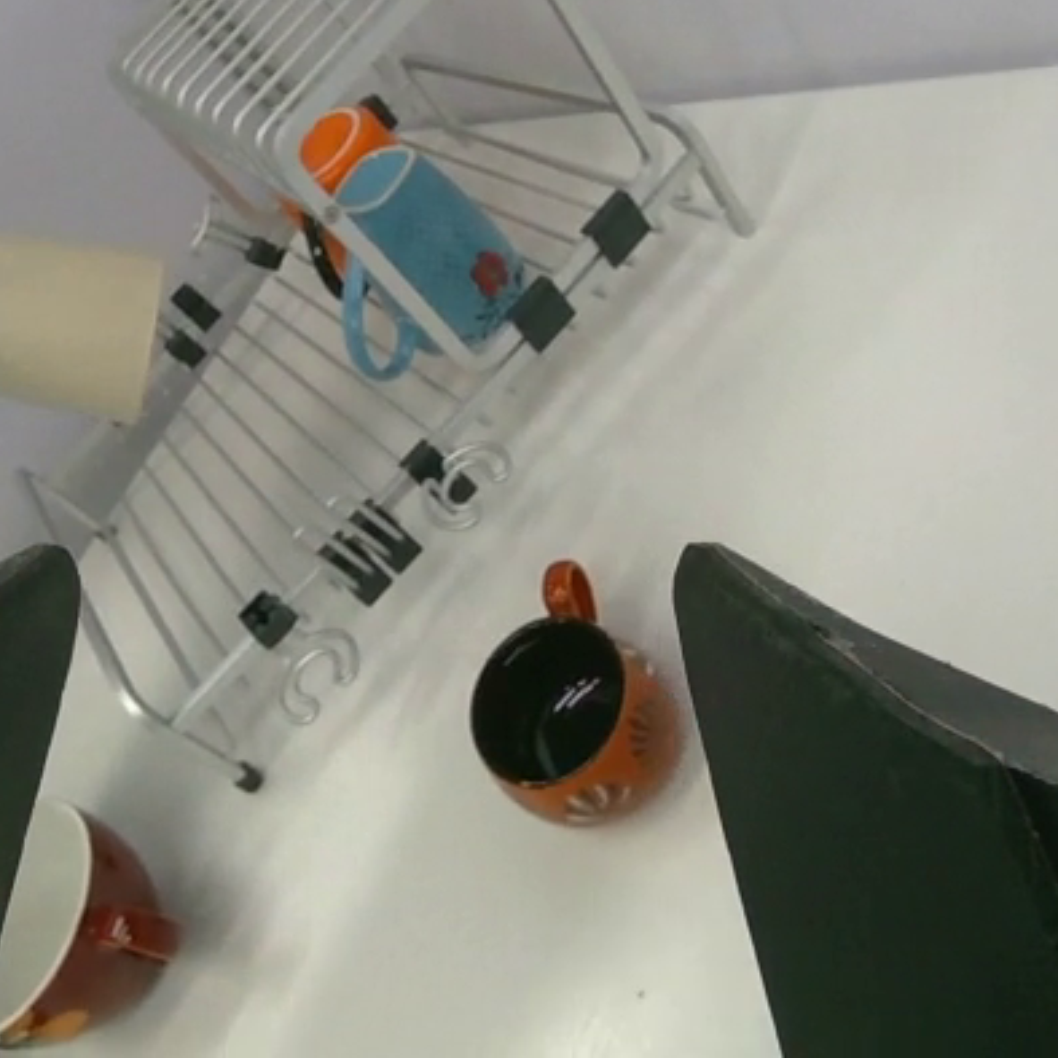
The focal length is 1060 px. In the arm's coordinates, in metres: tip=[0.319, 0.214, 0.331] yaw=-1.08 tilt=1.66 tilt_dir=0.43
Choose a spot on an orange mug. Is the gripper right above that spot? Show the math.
Orange mug: at (575, 720)
Going straight down, the gripper lands: below the image
Error right in the image ≈ -0.093 m
Error up in the image ≈ 0.146 m
Image right, in the arm's axes = (cos(yaw), sin(yaw)) = (cos(-1.08), sin(-1.08)) = (0.471, -0.882)
Image up, in the arm's axes = (-sin(yaw), cos(yaw)) = (0.882, 0.471)
Move = error right × image right + error up × image up = -0.093 × (0.471, -0.882) + 0.146 × (0.882, 0.471) = (0.085, 0.151) m
Goal = tip + move = (0.319, 0.214) + (0.085, 0.151) = (0.404, 0.365) m
Length of the move = √(0.085² + 0.151²) = 0.173 m
Lined up (within 0.02 m)? 0.173 ≥ 0.02, so no
